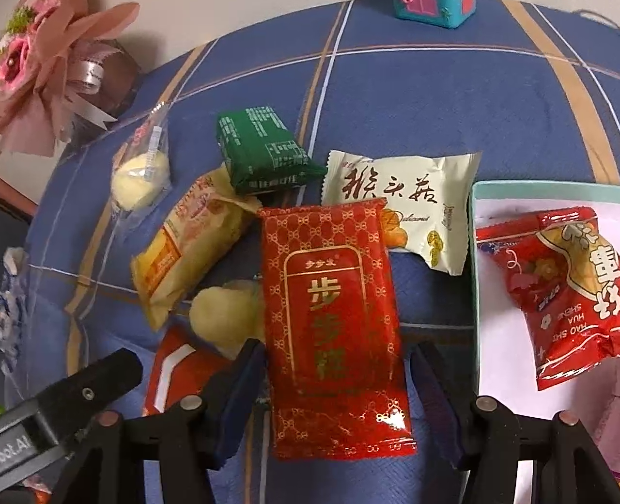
<question>How far does the surface at <346, 83> sit from the surface at <550, 428>?</question>
<answer>24.0 cm.</answer>
<question>Compute the depth of the surface at <294, 79> in camera coordinates.</question>
<answer>22.8 cm.</answer>
<question>Taking depth into account, what's the distance between the surface at <253, 444> and the surface at <294, 79>?</question>
<answer>27.0 cm.</answer>
<question>Estimate the camera's range to the surface at <573, 245>.</question>
<answer>7.9 cm.</answer>
<question>Which of the surface at <390, 35> and the surface at <253, 444> is at the front, depth-wise?</question>
<answer>The surface at <253, 444>.</answer>
<question>Of the surface at <241, 334> and the surface at <550, 428>, which one is farther from the camera?</question>
<answer>The surface at <241, 334>.</answer>
